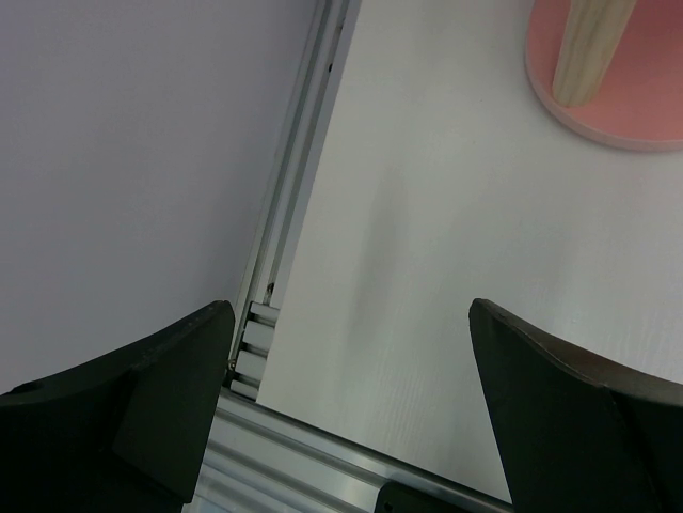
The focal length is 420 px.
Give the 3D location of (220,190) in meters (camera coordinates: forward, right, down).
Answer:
(0.390, -0.119, -0.062)

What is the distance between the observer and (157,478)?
0.093 meters

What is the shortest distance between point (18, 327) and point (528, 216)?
1.168 feet

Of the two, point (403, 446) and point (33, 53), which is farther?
point (403, 446)

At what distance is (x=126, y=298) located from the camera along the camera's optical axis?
324 mm

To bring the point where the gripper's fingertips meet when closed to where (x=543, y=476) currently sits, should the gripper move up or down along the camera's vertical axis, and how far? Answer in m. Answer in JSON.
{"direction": "down", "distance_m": 0.029}

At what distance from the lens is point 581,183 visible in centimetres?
30.7

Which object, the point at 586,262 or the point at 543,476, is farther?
the point at 586,262

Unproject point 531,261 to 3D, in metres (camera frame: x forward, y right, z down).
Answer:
(0.311, 0.139, 0.003)

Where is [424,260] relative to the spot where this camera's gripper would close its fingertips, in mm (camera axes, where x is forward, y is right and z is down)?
(191, 62, -17)

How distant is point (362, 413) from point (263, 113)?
11.71 inches

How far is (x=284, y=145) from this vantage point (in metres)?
0.437

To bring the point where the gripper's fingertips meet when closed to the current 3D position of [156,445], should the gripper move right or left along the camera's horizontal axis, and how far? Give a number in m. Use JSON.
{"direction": "left", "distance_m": 0.044}

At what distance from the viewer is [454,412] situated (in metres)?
0.314

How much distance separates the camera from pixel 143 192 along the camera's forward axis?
31.7 centimetres

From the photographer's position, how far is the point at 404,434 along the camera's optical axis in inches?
12.75

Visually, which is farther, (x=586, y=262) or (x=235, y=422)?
(x=235, y=422)

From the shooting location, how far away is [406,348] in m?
0.334

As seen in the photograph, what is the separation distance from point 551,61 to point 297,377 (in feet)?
1.059

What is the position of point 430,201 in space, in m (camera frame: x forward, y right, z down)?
(0.346, 0.069, -0.046)

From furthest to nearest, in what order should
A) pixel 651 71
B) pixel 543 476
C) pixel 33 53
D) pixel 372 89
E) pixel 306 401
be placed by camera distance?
1. pixel 372 89
2. pixel 306 401
3. pixel 651 71
4. pixel 33 53
5. pixel 543 476

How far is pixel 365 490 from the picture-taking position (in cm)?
32.7

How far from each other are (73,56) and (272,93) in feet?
0.657

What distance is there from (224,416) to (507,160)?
0.332 m

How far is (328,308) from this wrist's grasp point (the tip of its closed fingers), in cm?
21.7

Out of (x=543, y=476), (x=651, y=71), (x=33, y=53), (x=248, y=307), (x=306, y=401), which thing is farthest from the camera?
(x=248, y=307)

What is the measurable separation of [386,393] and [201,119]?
27.5cm
